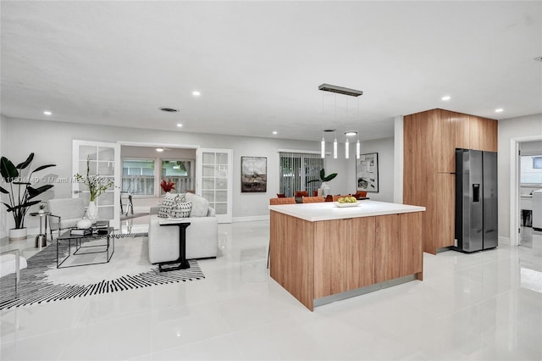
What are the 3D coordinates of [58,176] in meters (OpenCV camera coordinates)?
(-4.69, -0.08, 5.80)

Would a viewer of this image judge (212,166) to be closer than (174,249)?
No

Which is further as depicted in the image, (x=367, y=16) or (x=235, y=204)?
(x=235, y=204)

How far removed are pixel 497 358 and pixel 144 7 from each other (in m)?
3.58

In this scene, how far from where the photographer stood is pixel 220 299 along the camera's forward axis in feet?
9.13

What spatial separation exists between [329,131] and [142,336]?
20.0 feet

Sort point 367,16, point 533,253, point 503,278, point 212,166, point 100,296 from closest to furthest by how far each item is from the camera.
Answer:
point 367,16, point 100,296, point 503,278, point 533,253, point 212,166

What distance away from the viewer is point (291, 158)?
8484 millimetres

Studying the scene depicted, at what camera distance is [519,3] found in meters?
1.82

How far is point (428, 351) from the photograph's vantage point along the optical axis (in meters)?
1.96

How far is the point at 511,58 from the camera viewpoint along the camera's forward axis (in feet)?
8.64

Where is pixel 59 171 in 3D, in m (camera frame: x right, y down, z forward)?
(-4.68, -0.20, 5.81)

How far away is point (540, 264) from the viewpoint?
13.1 feet

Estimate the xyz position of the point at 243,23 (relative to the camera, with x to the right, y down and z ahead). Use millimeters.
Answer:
(-219, -1248, 2086)

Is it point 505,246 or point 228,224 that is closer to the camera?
point 505,246

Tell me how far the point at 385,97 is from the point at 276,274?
2993 millimetres

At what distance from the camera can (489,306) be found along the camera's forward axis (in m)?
2.66

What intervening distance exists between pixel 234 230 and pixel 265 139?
119 inches

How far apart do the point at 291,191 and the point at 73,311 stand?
663 centimetres

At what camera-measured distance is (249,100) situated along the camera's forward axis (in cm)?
417

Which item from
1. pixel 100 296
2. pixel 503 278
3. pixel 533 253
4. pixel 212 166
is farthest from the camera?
pixel 212 166

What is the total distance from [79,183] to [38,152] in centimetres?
101

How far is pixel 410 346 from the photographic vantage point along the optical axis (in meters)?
2.02
